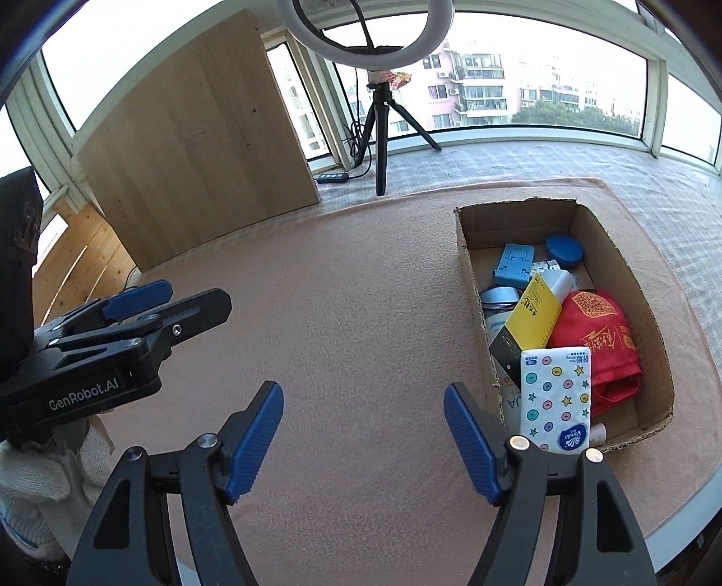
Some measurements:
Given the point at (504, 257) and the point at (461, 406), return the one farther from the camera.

The point at (504, 257)

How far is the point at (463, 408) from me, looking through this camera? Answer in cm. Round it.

9 centimeters

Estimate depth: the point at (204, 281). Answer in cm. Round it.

45 centimeters

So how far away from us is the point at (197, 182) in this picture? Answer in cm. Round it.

43 centimeters

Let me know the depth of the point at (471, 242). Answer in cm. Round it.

30 centimeters

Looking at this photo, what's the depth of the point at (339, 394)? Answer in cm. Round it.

26 centimeters

